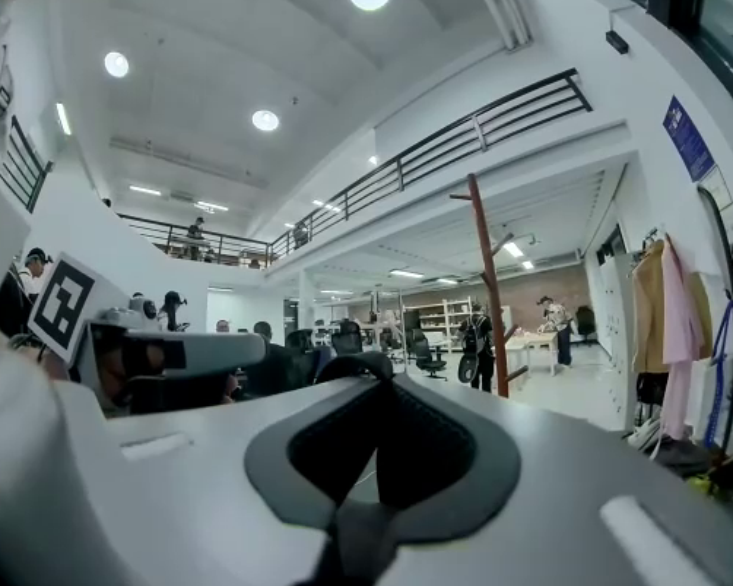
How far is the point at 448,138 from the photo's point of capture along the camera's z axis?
242.3 cm

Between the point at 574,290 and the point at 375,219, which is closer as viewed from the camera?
the point at 375,219

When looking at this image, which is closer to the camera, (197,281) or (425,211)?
(425,211)

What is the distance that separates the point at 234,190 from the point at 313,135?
3.83m

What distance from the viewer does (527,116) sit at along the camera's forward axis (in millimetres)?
1637

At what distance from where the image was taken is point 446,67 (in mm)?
2289

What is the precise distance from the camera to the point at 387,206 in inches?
112.38

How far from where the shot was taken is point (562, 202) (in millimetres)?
2301

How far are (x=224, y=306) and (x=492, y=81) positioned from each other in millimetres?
8359

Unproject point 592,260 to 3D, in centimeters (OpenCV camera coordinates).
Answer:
(592.3, -69.4, 404.4)

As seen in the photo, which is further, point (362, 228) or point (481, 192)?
point (362, 228)

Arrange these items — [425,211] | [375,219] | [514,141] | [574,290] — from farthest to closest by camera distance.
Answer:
[574,290], [375,219], [425,211], [514,141]

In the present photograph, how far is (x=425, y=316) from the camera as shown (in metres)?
6.30

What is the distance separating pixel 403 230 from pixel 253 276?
493.5 centimetres

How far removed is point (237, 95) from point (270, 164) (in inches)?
91.73

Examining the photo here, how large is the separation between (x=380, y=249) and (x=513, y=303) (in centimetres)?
467.9

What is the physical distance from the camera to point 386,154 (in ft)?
11.11

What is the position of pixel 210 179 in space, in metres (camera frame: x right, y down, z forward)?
(-5.261, -3.569, 6.073)

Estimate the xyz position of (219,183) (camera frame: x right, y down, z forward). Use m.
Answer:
(-5.073, -3.524, 6.346)

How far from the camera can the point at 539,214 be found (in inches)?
106.52

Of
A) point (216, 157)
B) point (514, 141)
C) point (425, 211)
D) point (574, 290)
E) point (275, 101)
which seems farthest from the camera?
point (216, 157)

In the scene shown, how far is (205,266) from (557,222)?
23.262 feet

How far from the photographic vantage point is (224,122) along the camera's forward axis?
412.2cm
